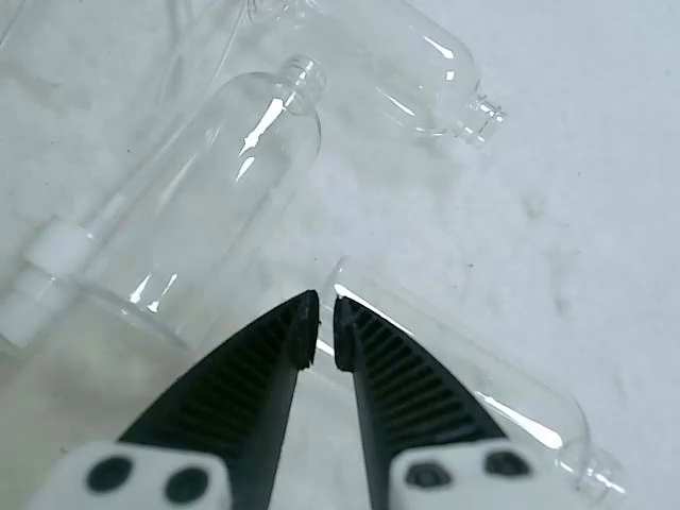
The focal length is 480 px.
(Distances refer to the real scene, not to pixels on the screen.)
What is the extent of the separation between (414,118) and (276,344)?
144mm

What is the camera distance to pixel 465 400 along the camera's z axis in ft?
0.312

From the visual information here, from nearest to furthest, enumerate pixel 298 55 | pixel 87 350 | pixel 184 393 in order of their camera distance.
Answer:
pixel 184 393 → pixel 87 350 → pixel 298 55

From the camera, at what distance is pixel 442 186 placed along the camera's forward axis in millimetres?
211

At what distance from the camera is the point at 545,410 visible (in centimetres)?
18.3

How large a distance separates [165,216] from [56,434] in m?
0.080

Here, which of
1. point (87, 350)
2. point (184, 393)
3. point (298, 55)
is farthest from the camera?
point (298, 55)

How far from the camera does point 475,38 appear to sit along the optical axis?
0.821 ft

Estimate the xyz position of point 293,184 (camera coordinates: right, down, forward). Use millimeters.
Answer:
(-23, -29, 195)

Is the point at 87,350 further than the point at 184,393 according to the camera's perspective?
Yes

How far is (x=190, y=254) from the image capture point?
0.176m

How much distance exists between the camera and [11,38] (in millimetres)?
193

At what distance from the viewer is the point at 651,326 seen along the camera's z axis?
0.208 meters

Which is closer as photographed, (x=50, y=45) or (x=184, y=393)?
(x=184, y=393)

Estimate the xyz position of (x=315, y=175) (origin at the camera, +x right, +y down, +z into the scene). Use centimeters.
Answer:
(-1.4, -3.3, 19.9)

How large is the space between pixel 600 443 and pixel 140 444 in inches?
6.73

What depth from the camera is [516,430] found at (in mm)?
177

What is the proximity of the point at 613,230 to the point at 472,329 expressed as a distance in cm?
9.2

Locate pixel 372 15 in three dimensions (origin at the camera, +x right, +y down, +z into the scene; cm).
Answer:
(1.1, -11.9, 23.9)

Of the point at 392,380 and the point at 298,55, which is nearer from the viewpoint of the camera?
the point at 392,380

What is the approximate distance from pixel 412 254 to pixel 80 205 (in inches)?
4.98

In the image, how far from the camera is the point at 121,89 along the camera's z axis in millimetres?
194

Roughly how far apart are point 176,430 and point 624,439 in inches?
6.87
